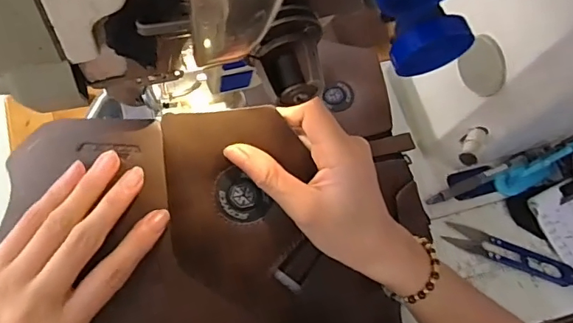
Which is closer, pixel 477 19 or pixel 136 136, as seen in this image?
pixel 136 136

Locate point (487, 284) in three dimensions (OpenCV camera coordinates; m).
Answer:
(0.180, 0.112, 0.463)

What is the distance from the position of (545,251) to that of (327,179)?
0.981 feet

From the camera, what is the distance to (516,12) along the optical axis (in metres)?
0.350

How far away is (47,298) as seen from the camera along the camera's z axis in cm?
23.2

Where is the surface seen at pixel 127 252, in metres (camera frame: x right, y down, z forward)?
(-0.087, 0.050, 0.258)

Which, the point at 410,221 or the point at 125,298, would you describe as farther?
the point at 410,221

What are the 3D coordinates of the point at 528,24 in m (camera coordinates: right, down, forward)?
(0.161, -0.092, 0.345)

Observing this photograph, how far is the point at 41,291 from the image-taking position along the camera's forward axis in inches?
9.10

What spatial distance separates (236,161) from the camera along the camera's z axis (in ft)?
0.962

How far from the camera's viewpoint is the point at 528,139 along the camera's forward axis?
0.507 metres

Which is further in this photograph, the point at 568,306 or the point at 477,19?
the point at 568,306

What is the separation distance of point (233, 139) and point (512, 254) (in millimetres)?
318

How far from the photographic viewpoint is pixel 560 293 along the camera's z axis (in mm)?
462

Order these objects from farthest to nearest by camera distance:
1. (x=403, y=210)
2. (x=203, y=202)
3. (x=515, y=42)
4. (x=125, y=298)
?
(x=403, y=210)
(x=515, y=42)
(x=203, y=202)
(x=125, y=298)

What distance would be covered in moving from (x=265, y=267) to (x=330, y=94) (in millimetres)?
222

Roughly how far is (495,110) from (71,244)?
336 mm

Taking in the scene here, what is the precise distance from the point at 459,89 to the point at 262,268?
23.0 cm

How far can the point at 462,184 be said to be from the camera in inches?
19.39

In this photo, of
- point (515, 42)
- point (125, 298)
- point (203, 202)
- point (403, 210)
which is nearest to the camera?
point (125, 298)

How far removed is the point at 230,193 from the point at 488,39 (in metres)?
0.226

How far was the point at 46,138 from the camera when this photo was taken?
0.279 m

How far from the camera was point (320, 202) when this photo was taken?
290 mm
